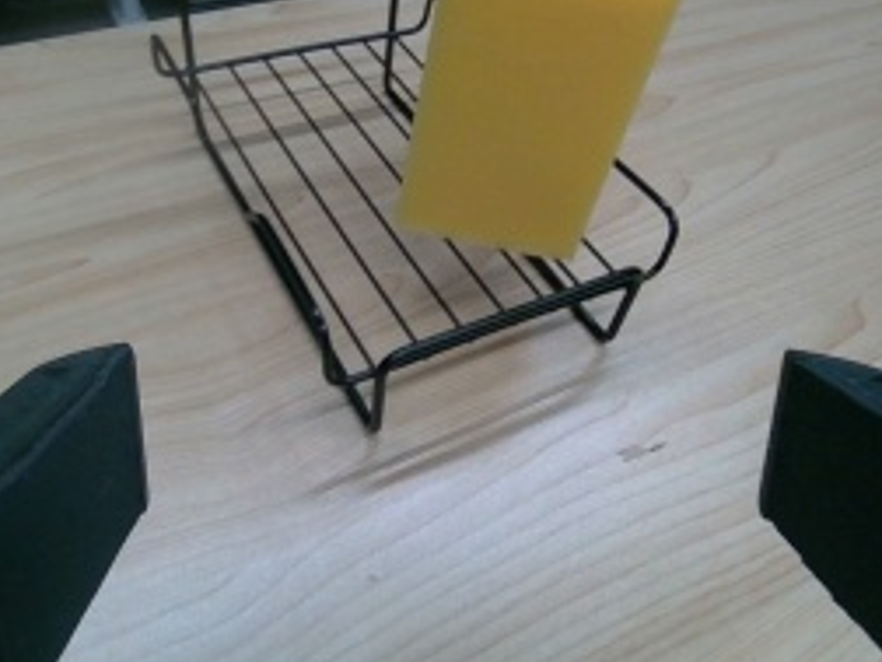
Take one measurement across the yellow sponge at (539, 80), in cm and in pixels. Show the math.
True size ≈ 6.6 cm
Edges: (429, 60), (636, 99)
Size in the image = √((636 - 429)² + (99 - 60)²) = 211 px
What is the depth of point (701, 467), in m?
0.28
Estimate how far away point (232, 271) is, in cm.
31.7
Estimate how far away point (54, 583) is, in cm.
7.4
